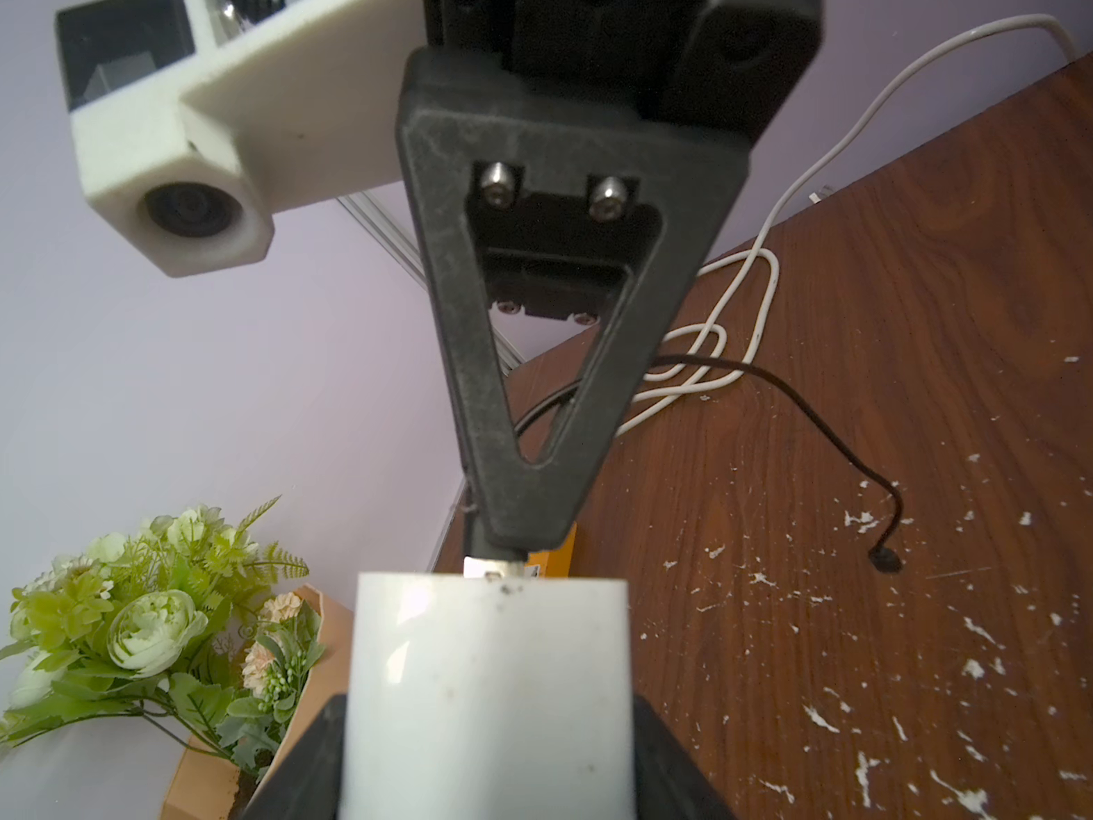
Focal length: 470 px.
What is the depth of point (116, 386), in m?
0.467
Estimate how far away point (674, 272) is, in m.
0.088
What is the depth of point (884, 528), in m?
0.279
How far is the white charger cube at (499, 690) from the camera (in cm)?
7.7
